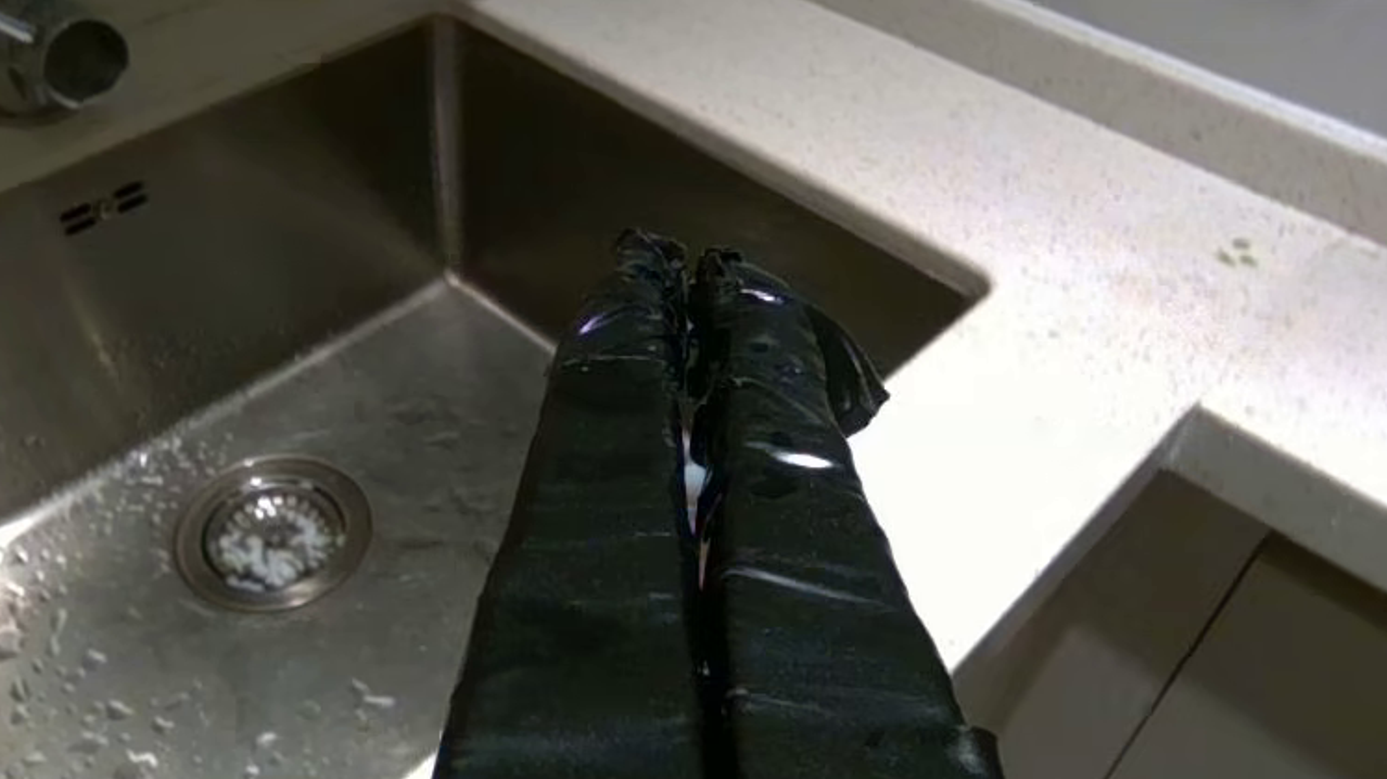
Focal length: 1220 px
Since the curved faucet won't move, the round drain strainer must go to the left in the image to meet it.
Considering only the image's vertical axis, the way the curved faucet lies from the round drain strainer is up.
